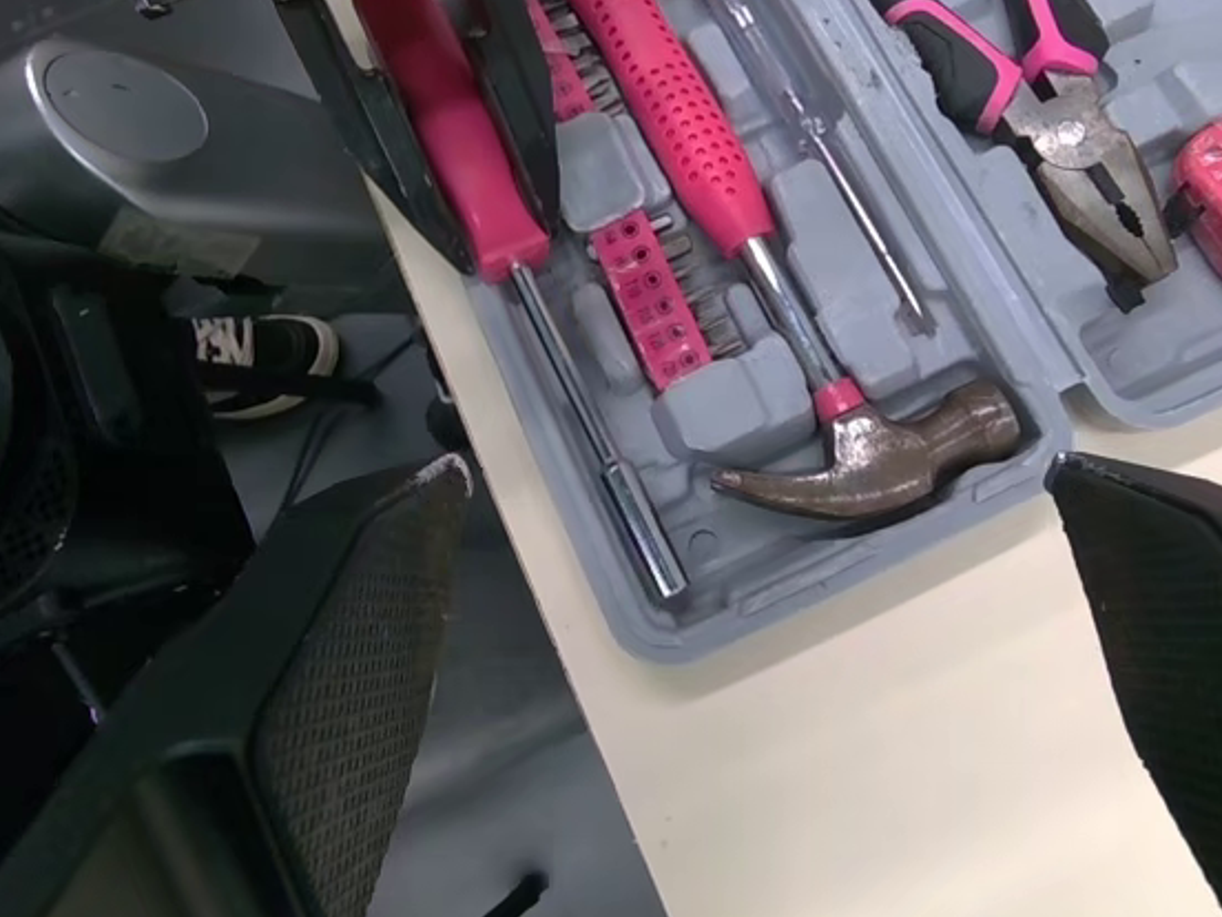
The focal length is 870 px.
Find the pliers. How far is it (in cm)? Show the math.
Position in the image: (1041, 102)
Endpoints: (941, 106), (1092, 14)
Size in pixels = √((1092 − 941)² + (106 − 14)²) = 177 px
True size ≈ 4.9 cm
Distance from the camera = focal length × true size / size in pixels = 870 × 4.9 / 177 = 24.1 cm
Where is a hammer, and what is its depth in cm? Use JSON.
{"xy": [888, 464], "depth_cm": 20.9}
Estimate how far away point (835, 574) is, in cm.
20.4
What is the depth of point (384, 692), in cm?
7.6
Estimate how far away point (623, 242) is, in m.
0.228
